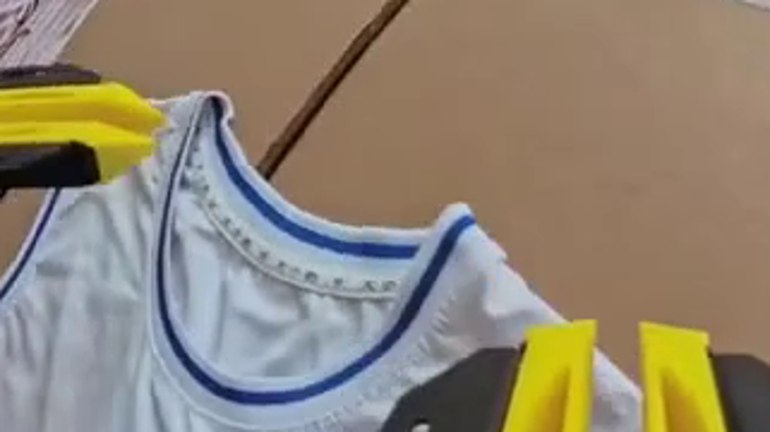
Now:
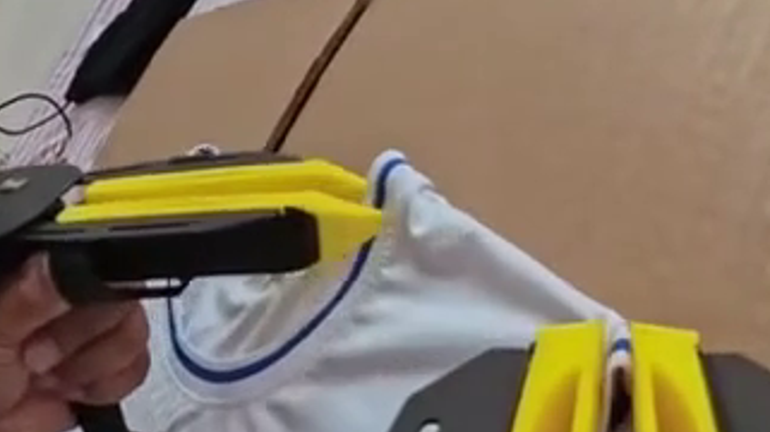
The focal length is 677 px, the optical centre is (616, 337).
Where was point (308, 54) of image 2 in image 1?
[355, 11]
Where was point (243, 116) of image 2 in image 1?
[268, 73]
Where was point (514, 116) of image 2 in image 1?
[629, 195]
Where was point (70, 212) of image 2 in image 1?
moved
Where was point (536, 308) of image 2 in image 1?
out of view
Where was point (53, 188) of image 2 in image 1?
moved
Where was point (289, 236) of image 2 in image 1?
moved
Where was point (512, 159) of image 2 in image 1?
[624, 248]
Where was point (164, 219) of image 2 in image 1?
moved
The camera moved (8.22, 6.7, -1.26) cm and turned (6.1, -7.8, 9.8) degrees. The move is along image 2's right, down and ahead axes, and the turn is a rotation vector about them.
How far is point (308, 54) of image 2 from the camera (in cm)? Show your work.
In image 1: (355, 11)
Lens distortion: too large to triangulate
Estimated depth ≈ 43.3 cm
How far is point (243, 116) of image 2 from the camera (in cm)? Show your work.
In image 1: (268, 73)
Lens distortion: too large to triangulate
Estimated depth ≈ 45.1 cm
